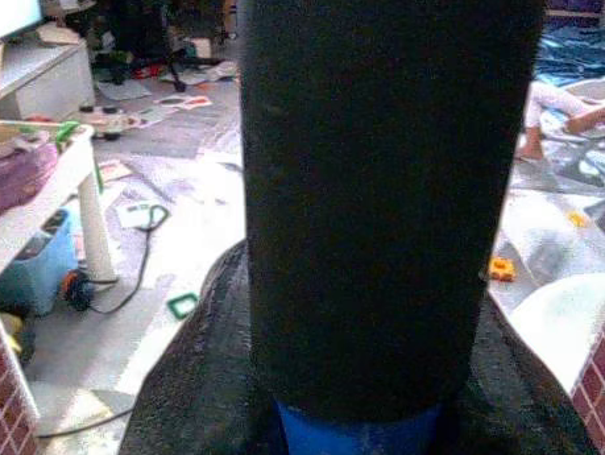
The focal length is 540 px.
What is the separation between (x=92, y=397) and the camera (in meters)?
1.023

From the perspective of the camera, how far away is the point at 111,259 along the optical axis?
126.4 centimetres

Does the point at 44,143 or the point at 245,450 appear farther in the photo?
the point at 44,143

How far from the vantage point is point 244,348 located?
0.206 feet

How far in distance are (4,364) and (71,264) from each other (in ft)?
1.542

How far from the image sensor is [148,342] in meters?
1.143

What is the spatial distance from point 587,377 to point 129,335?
2.852 feet

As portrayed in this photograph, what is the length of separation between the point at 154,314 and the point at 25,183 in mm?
470

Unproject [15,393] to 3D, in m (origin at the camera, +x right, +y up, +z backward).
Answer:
(-0.453, -0.261, -0.832)

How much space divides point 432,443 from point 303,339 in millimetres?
20

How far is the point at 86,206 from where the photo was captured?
1156 mm

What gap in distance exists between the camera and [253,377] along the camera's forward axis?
0.062 m

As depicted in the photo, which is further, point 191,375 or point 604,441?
point 604,441

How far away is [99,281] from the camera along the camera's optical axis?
49.37 inches

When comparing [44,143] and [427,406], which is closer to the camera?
[427,406]

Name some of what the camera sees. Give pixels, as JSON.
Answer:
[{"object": "black grip", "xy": [396, 148]}]

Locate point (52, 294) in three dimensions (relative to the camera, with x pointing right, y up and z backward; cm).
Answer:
(-56.1, -14.9, -118.2)

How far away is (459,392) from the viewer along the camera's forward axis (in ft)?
0.201
